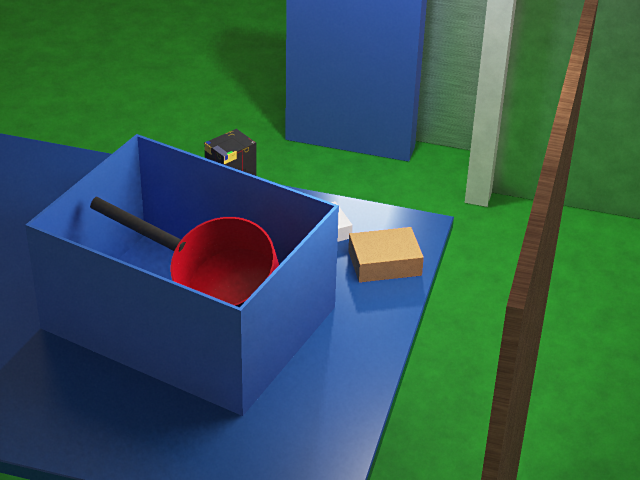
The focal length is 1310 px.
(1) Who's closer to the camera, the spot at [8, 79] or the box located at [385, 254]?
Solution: the box located at [385, 254]
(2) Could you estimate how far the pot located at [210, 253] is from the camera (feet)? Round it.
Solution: 7 feet
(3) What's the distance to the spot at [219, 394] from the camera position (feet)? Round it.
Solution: 7 feet
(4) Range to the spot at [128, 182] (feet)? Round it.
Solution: 8 feet
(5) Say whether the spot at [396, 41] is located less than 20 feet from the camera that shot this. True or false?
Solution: true
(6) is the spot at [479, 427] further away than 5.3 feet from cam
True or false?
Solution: true
